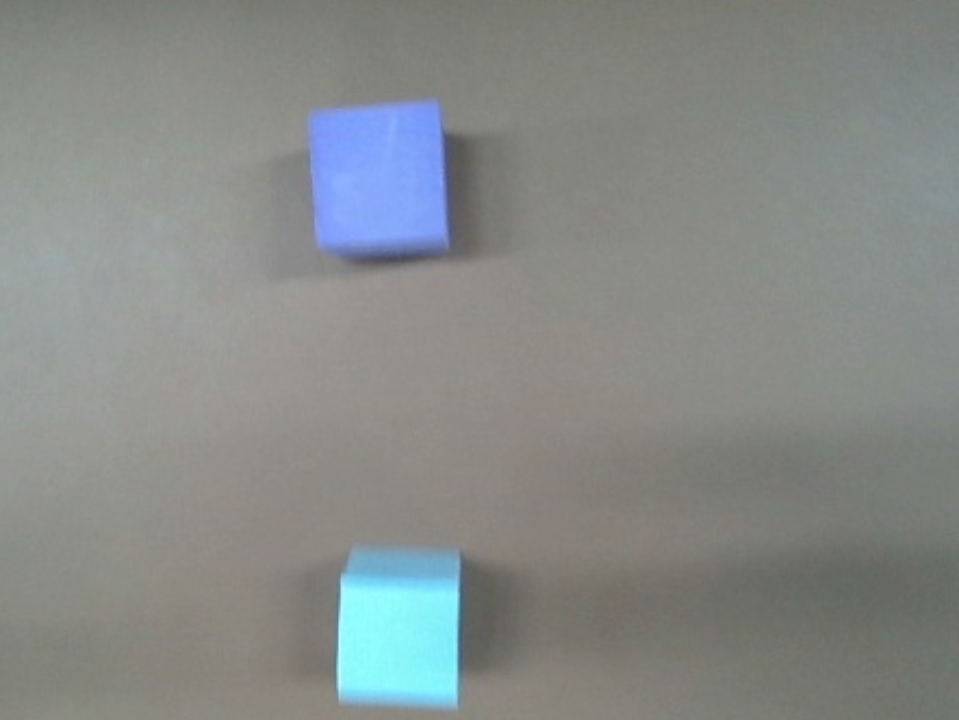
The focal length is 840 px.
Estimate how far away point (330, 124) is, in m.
0.38
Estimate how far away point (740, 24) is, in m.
0.40
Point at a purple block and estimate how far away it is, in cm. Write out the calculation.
Position in the image: (378, 181)
Endpoints: (312, 186), (448, 177)
Size in pixels = √((448 − 312)² + (186 − 177)²) = 136 px
Physical size ≈ 6.3 cm
Depth = focal length × physical size / size in pixels = 840 × 6.3 / 136 = 38.9 cm
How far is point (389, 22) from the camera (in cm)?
42.2
